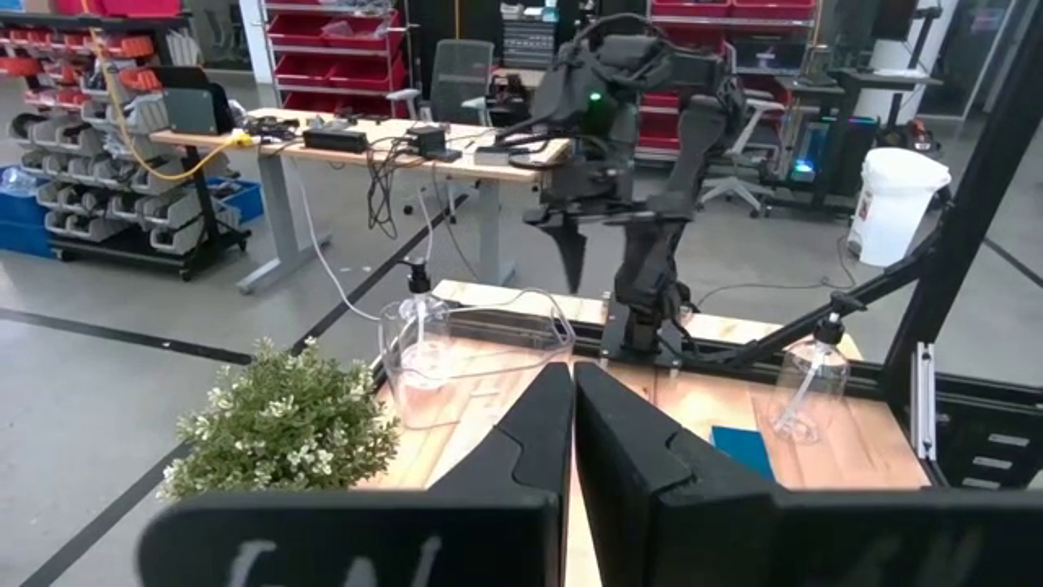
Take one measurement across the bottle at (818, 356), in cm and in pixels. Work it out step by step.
True span ≈ 20.3 cm
Edges: (795, 440), (837, 292)
Span in pixels = √((837 − 795)² + (440 − 292)²) = 154 px
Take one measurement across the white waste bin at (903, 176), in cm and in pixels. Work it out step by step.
True span ≈ 65.7 cm
Edges: (864, 263), (915, 153)
Span in pixels = √((915 − 864)² + (263 − 153)²) = 121 px
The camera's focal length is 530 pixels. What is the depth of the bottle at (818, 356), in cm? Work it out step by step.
Distance from the camera = focal length × true span / span in pixels = 530 × 20.3 / 154 = 69.9 cm
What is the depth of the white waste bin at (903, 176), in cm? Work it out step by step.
Distance from the camera = focal length × true span / span in pixels = 530 × 65.7 / 121 = 287.8 cm
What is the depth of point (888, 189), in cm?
290.5
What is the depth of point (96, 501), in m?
1.583
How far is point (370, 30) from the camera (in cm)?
444.6
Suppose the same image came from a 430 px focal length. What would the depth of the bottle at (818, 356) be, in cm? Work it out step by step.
Distance from the camera = focal length × true span / span in pixels = 430 × 20.3 / 154 = 56.7 cm
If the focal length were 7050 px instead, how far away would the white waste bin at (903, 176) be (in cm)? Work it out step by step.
Distance from the camera = focal length × true span / span in pixels = 7050 × 65.7 / 121 = 3828.0 cm
